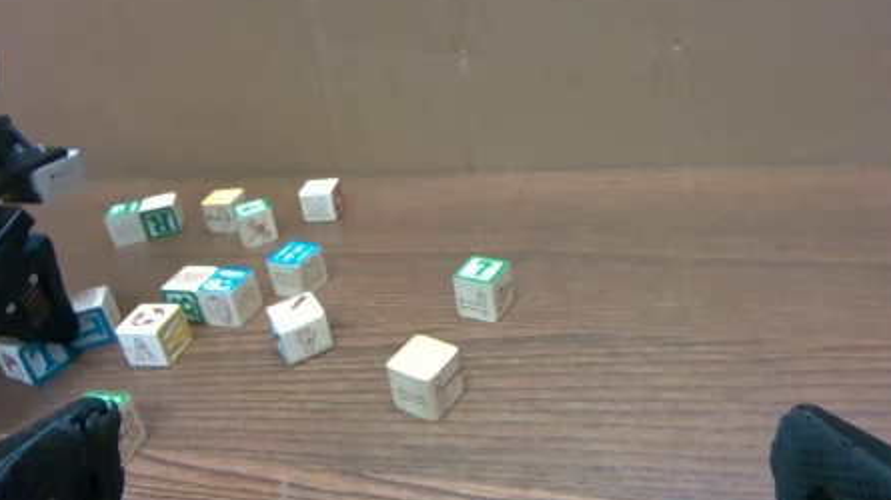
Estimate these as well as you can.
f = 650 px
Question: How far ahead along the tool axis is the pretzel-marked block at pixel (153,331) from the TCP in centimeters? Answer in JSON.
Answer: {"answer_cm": 26.6}

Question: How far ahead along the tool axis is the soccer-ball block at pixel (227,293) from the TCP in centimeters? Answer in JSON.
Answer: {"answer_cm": 30.3}

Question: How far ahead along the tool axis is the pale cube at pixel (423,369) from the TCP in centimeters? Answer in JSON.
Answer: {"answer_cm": 20.5}

